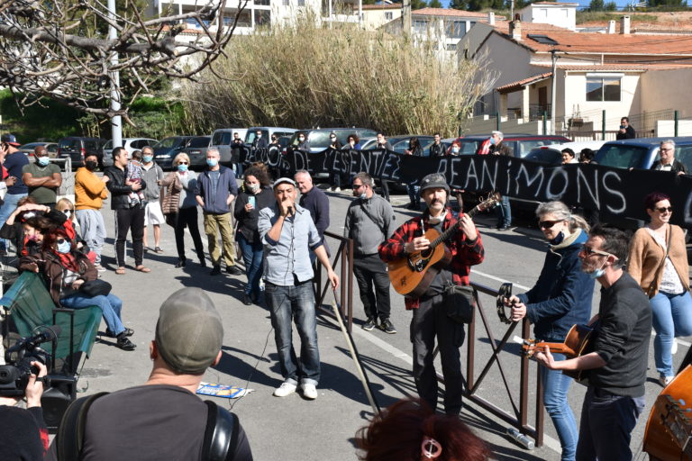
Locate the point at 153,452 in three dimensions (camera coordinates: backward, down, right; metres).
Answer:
(-2.52, 0.70, -0.61)

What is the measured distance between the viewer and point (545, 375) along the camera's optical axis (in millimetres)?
5125

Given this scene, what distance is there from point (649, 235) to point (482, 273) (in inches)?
201

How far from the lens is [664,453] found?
386 cm

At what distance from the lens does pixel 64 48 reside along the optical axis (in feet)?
19.1

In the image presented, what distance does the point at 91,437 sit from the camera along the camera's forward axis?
253 centimetres

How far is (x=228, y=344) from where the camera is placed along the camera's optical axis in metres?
8.52

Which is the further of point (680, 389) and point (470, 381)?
point (470, 381)

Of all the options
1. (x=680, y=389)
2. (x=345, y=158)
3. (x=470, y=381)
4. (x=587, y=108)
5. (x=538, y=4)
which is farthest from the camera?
(x=538, y=4)

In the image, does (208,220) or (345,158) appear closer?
(208,220)

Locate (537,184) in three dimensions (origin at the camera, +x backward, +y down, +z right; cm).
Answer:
(-1429, -83, 343)

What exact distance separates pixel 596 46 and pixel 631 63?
2912 mm

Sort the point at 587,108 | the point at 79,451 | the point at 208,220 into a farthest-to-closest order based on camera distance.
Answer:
1. the point at 587,108
2. the point at 208,220
3. the point at 79,451

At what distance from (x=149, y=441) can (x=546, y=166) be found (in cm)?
1237

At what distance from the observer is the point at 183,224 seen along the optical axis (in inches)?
473

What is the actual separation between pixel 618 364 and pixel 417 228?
2056 millimetres

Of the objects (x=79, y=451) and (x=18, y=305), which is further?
(x=18, y=305)

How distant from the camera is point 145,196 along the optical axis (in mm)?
13031

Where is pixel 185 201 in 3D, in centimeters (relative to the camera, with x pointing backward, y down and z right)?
(-1187, -44, -239)

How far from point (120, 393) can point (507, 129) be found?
37.2 metres

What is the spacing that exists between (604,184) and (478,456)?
1140 cm

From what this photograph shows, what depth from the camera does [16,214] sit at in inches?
350

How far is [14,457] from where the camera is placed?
8.83 ft
